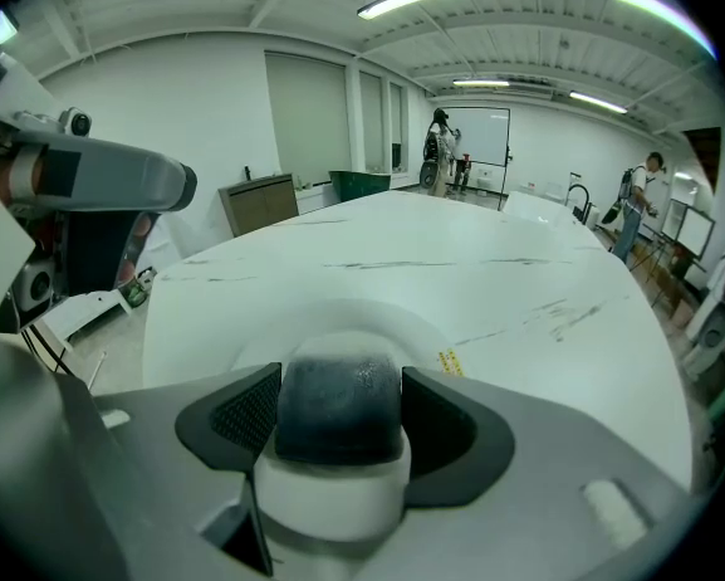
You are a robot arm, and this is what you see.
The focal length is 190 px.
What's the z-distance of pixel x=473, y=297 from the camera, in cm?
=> 18.9 centimeters
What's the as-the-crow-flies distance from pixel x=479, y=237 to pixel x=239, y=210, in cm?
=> 220.3 centimeters
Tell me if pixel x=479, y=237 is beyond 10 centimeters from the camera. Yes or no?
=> Yes
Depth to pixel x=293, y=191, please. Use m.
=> 2.058 meters
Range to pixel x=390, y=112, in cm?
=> 300.9 centimeters
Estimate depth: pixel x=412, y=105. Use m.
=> 3.289 meters
